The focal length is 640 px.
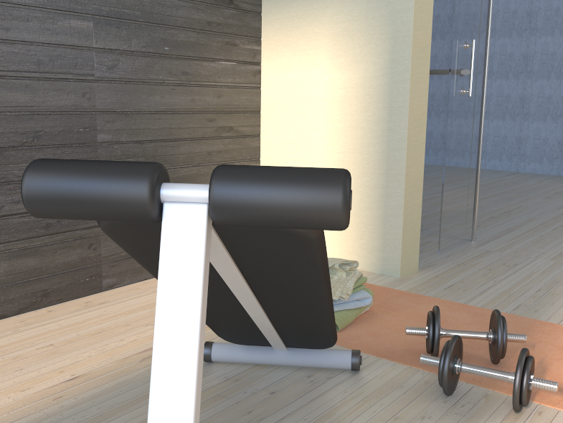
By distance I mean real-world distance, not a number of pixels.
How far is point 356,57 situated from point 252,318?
6.05 ft

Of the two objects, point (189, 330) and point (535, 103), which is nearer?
point (189, 330)

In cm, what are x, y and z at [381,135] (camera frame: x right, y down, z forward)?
(48, -36, 300)

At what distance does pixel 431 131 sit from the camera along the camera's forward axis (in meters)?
3.94

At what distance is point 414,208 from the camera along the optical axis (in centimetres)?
307

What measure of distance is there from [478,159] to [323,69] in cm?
118

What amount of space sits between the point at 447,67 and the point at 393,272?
148 cm

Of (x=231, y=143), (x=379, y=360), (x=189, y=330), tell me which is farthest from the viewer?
(x=231, y=143)

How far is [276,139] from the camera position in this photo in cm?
339

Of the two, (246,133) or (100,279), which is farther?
(246,133)

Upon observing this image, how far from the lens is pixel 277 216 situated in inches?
32.1

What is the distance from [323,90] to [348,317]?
129cm

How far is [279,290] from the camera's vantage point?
1.27m

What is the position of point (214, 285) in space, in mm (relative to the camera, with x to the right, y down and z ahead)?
(-134, 147, 1271)

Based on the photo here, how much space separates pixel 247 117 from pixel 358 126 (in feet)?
2.05

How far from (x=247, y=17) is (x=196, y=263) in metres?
2.64

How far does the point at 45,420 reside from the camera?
168 centimetres

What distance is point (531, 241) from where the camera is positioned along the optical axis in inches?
152

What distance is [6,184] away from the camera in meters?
2.37

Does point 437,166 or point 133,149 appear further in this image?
point 437,166

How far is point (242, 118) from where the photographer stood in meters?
3.32

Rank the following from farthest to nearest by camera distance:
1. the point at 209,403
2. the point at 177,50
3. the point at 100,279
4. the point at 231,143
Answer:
the point at 231,143 > the point at 177,50 > the point at 100,279 > the point at 209,403

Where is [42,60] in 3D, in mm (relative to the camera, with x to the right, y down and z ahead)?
(-889, -561, 2418)
